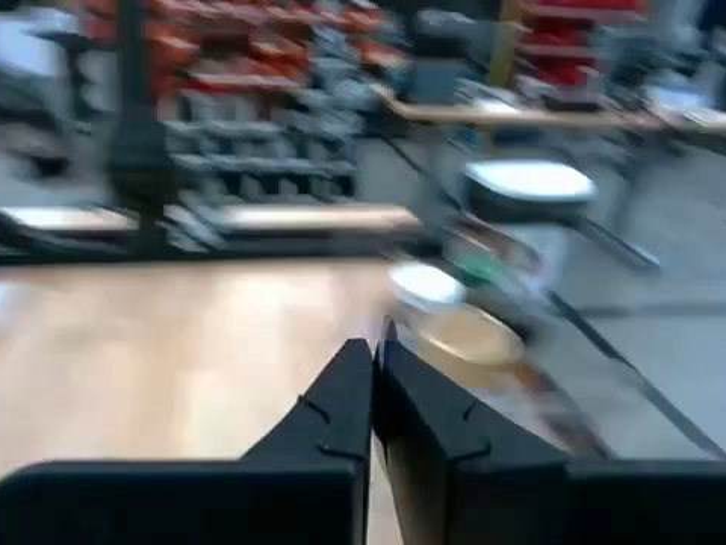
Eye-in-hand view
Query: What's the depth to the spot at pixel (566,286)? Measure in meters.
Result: ~2.44 metres.
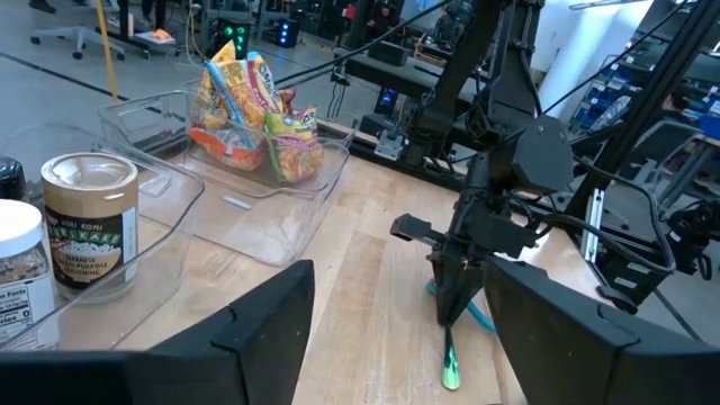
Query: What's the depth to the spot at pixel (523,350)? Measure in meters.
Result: ~0.09 metres.
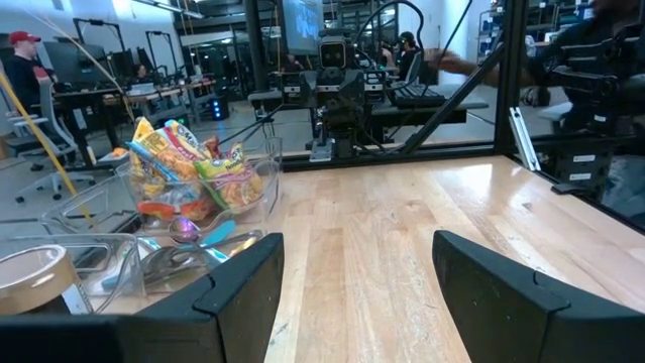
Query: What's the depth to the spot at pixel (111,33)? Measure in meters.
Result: ~4.56 metres.
